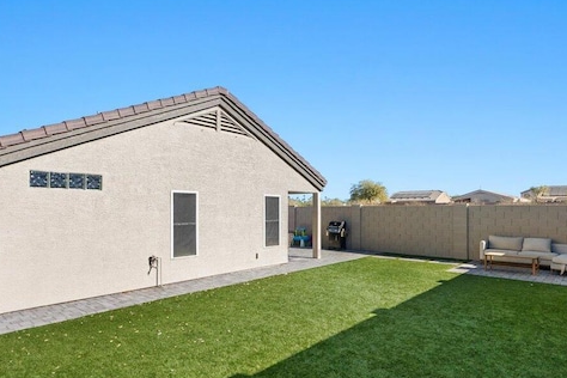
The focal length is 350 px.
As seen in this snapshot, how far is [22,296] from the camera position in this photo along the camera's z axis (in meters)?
6.23

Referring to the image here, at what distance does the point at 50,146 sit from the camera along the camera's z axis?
21.7 ft

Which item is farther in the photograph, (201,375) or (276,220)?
(276,220)

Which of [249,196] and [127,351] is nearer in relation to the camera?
[127,351]

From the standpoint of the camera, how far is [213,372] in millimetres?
4047

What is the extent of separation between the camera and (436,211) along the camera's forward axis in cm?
1545

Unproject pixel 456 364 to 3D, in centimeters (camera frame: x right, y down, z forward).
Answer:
(225, 232, 468)

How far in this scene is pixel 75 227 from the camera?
7.05 m

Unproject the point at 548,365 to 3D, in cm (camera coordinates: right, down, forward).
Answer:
(343, 232, 479)

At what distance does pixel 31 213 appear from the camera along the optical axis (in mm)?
6410

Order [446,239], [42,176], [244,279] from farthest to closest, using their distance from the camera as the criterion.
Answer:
[446,239]
[244,279]
[42,176]

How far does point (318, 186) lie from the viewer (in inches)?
567

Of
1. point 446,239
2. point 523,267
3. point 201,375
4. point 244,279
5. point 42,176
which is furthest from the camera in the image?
point 446,239

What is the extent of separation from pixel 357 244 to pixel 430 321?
11051mm

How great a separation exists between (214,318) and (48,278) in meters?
3.69

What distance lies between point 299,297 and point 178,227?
3.75 m

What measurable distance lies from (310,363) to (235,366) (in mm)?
988

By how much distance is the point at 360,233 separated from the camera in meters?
17.4

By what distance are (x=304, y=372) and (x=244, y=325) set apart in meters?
1.96

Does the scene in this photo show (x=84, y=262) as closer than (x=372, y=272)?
Yes

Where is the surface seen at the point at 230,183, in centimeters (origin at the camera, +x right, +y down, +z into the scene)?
(-171, -15, 1080)

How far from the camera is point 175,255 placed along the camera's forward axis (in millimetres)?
9087

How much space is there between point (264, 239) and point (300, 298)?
436cm
